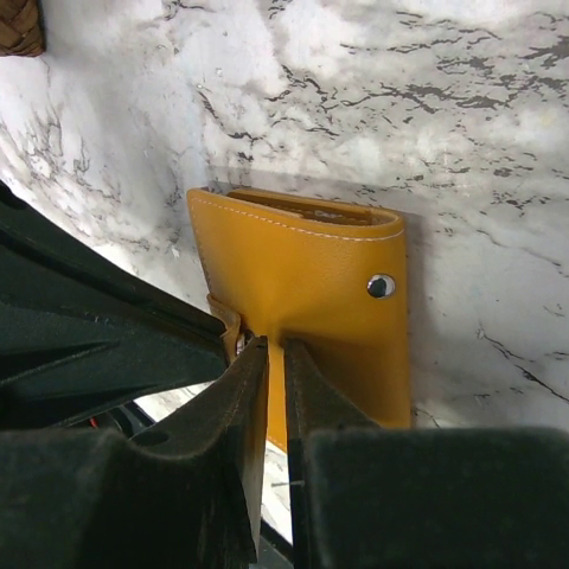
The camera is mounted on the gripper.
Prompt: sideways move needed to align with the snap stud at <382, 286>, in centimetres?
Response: right by 2.7

